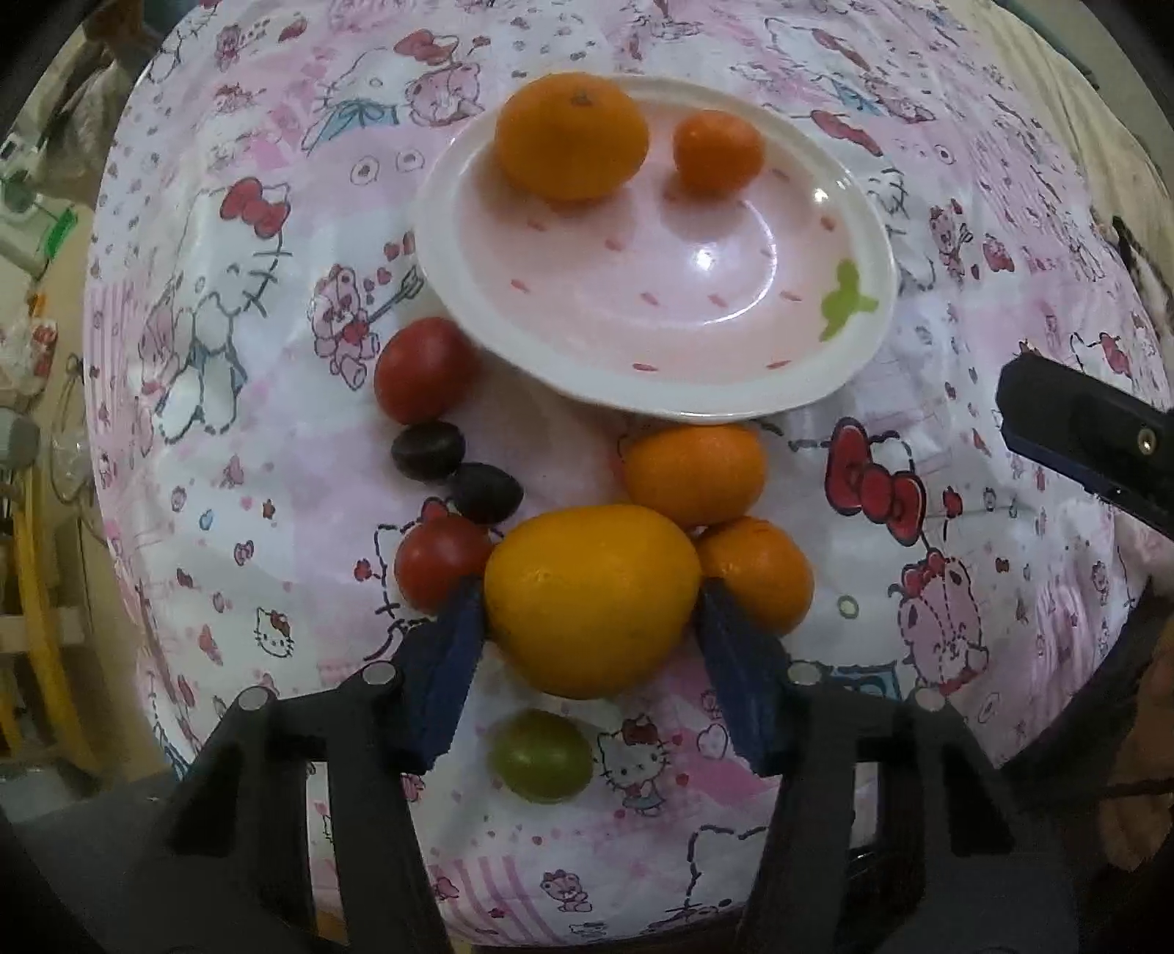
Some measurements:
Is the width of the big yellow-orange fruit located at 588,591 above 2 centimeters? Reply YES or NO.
YES

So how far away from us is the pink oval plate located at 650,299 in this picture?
Approximately 0.17 meters

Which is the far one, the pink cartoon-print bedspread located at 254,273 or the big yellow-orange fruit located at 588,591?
The pink cartoon-print bedspread

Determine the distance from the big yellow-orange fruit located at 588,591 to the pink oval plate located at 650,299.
Approximately 0.12 meters

